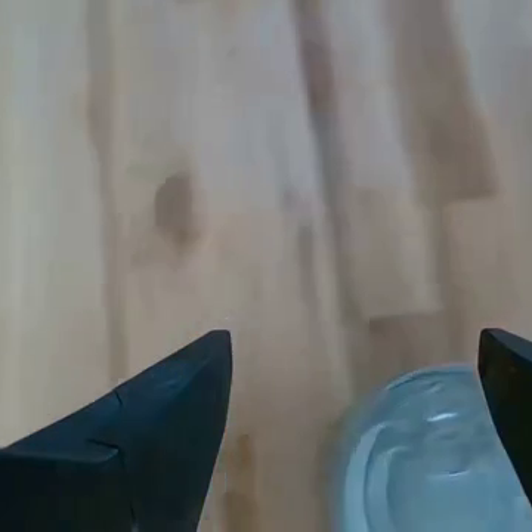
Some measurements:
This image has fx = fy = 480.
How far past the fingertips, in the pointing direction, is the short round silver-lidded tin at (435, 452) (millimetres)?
around 37 mm

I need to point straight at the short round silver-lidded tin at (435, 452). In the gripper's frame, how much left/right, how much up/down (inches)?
right 1.2 in, down 2.5 in

